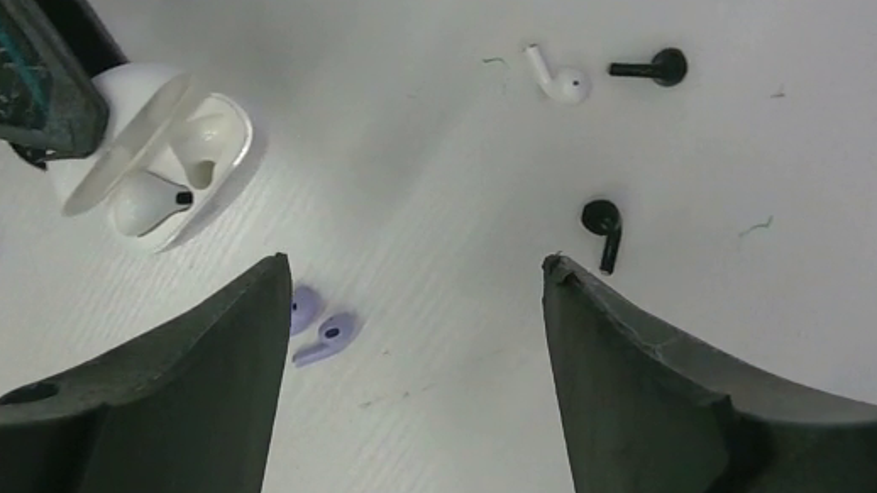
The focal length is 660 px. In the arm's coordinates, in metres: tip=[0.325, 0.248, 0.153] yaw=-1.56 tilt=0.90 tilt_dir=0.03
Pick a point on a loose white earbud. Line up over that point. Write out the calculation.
Loose white earbud: pixel (557, 77)
Spot straight below the gripper: (426, 236)
Error right in the image: about 0.057 m
Error up in the image: about 0.067 m
Image right, in the arm's axes = (cos(yaw), sin(yaw)) = (cos(-1.56), sin(-1.56)) = (0.011, -1.000)
Image up, in the arm's axes = (-sin(yaw), cos(yaw)) = (1.000, 0.011)
Move = error right * image right + error up * image up = 0.057 * (0.011, -1.000) + 0.067 * (1.000, 0.011) = (0.068, -0.056) m
New position = tip + move = (0.325, 0.248) + (0.068, -0.056) = (0.393, 0.192) m
Distance to move = sqrt(0.068^2 + (-0.056)^2) = 0.088 m
Lined up already (within 0.02 m)? 0.088 >= 0.02, so no
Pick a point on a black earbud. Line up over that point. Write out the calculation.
Black earbud: pixel (649, 66)
Spot straight below the gripper: (426, 236)
Error right in the image: about 0.095 m
Error up in the image: about 0.071 m
Image right, in the arm's axes = (cos(yaw), sin(yaw)) = (cos(-1.56), sin(-1.56)) = (0.011, -1.000)
Image up, in the arm's axes = (-sin(yaw), cos(yaw)) = (1.000, 0.011)
Move = error right * image right + error up * image up = 0.095 * (0.011, -1.000) + 0.071 * (1.000, 0.011) = (0.072, -0.094) m
New position = tip + move = (0.325, 0.248) + (0.072, -0.094) = (0.397, 0.154) m
Distance to move = sqrt(0.072^2 + (-0.094)^2) = 0.118 m
Lined up already (within 0.02 m)? 0.118 >= 0.02, so no
